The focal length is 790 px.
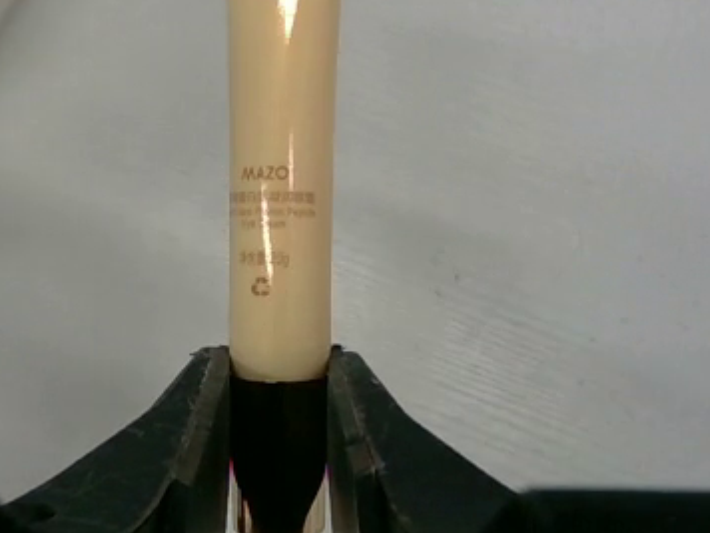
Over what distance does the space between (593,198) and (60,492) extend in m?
0.222

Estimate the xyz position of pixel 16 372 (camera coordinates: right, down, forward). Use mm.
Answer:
(-125, 39, 280)

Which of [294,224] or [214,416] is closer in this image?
[214,416]

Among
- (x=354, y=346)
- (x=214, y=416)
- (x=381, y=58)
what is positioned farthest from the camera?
(x=381, y=58)

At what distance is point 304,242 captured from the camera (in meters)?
0.132

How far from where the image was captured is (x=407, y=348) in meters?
0.262

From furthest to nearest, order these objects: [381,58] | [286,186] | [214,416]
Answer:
[381,58], [286,186], [214,416]

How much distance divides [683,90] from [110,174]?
0.676 feet

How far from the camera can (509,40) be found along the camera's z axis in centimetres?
28.7

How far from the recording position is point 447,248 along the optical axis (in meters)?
0.269

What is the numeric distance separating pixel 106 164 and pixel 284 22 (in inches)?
7.32

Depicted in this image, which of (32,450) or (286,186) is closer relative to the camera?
(286,186)

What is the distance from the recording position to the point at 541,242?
26.6cm

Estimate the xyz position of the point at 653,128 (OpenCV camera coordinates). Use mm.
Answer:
(98, -46, 270)

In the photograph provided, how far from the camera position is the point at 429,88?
0.939 feet

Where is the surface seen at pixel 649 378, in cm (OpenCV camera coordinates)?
(8.9, 3.4, 25.0)

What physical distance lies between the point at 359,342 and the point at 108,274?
9.7cm

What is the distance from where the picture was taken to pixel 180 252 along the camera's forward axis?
0.283 meters

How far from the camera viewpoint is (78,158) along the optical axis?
11.80 inches

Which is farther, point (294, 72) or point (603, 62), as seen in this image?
point (603, 62)

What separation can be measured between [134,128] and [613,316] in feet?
0.610

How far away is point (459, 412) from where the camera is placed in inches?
10.03

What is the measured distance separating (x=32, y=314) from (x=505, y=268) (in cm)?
17.2
